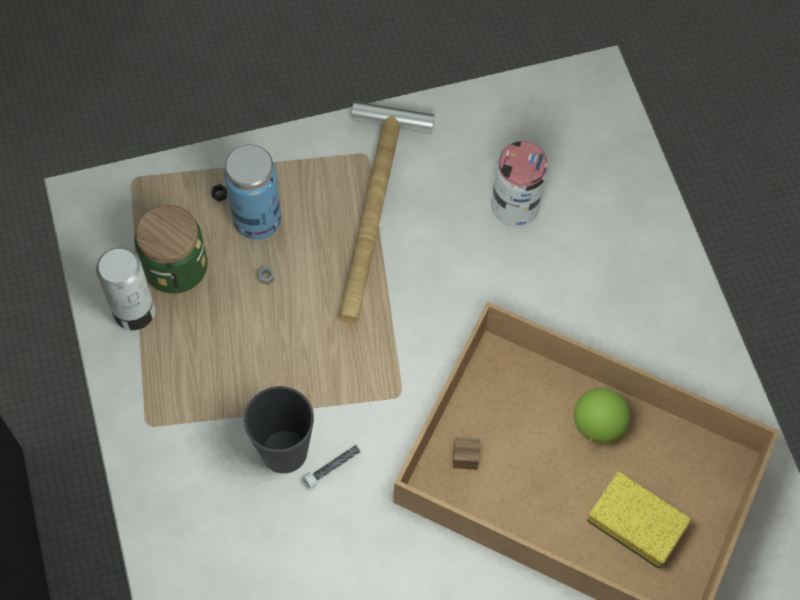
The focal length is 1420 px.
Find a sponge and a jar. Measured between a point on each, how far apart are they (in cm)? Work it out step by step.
Sponge: pixel (638, 519), depth ≈ 167.3 cm
Jar: pixel (171, 249), depth ≈ 174.0 cm
Gap across the image ≈ 64.6 cm
Depth gap = 174.0 - 167.3 = 6.7 cm
Straight-line distance = √(gap across the image² + depth gap²) = √(64.6² + 6.7²) = 64.9 cm
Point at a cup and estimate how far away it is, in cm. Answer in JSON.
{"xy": [280, 427], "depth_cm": 173.3}
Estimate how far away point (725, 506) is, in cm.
171.1
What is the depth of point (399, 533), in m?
1.693
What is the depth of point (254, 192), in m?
1.746
